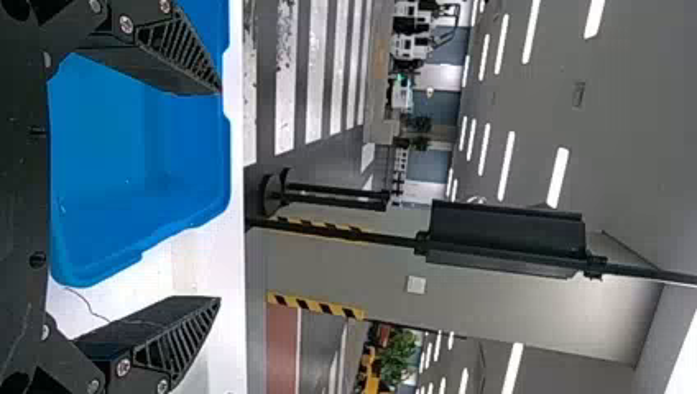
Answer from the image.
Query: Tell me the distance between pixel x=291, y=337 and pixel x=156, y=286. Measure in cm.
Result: 345 cm
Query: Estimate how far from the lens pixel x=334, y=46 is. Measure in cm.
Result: 390 cm
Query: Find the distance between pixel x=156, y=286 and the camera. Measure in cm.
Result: 46 cm
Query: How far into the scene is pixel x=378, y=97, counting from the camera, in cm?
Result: 698 cm
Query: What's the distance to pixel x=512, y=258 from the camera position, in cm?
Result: 164 cm
